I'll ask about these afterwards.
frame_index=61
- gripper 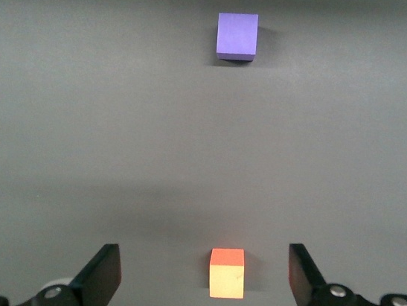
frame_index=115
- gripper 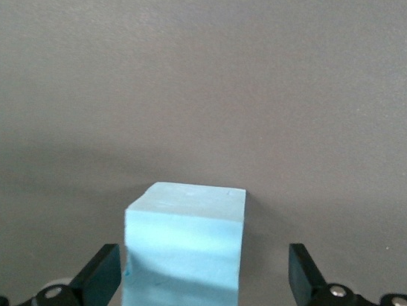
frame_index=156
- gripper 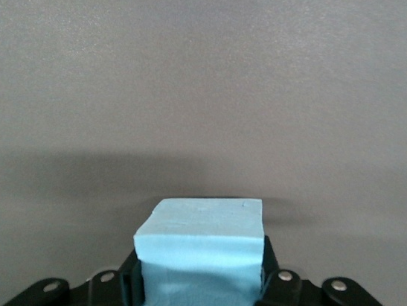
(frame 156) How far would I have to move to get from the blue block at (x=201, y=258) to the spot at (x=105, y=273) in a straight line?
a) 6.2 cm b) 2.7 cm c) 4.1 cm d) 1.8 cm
c
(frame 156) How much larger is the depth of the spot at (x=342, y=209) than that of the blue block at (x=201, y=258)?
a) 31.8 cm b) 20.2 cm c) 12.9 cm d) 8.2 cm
d
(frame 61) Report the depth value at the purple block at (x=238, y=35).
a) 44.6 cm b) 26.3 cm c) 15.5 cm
a
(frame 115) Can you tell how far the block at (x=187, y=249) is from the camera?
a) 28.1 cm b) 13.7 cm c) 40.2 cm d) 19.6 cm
b
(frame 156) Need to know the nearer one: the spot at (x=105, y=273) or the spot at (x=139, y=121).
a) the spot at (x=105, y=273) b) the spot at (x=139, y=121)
a
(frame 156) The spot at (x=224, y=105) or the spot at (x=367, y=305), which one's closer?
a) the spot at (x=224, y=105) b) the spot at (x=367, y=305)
b
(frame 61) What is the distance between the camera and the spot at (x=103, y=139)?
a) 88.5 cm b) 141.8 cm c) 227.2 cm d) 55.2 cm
d
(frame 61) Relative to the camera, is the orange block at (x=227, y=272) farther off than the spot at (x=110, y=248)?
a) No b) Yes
b
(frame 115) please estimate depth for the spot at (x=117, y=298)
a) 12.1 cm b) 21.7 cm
b
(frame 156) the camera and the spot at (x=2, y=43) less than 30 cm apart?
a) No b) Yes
b
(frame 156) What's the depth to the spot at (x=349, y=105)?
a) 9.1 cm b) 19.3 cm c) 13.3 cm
b
